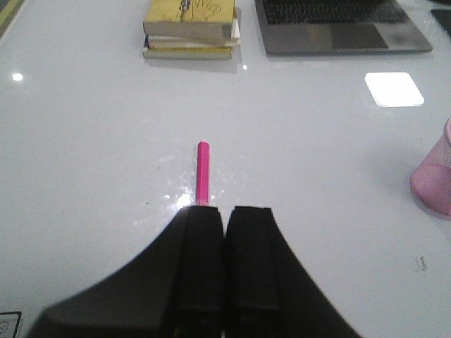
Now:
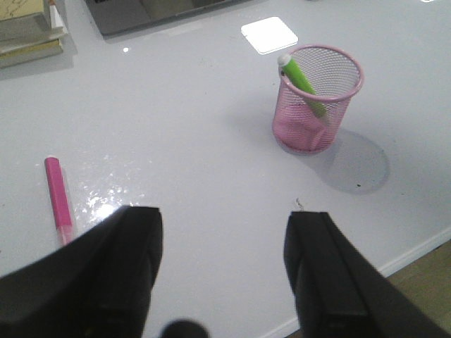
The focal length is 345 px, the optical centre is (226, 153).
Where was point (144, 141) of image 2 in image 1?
[281, 153]
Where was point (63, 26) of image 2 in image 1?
[239, 37]
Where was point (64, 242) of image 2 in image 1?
hidden
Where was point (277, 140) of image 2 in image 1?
[412, 193]
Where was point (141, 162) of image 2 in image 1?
[275, 170]
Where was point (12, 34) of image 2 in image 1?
[199, 34]
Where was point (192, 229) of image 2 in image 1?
[308, 245]
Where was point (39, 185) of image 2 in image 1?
[188, 161]
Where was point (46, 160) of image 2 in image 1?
[200, 142]
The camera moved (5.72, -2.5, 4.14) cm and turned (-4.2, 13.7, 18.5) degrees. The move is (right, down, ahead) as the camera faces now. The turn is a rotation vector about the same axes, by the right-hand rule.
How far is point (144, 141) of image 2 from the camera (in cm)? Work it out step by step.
Same point in image 1: (281, 153)
Lens distortion: small
Without the rotation = (281, 153) rotated by (4.2, -13.7, -18.5) degrees = (193, 124)
Shift in x = 193 - 144 = 49 px
Pixels from centre = 193 - 226 = -33 px
Depth = (focal length * move right - pixels from centre * move ahead) / shift = (345 * 5.72 - (-33) * 4.14) / 49 = (1973.4 - (-136.62)) / 49 = 2110.02 / 49 = 43.1 cm
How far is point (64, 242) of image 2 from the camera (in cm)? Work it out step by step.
Same point in image 1: hidden, so can't triangulate
Depth: about 35.2 cm
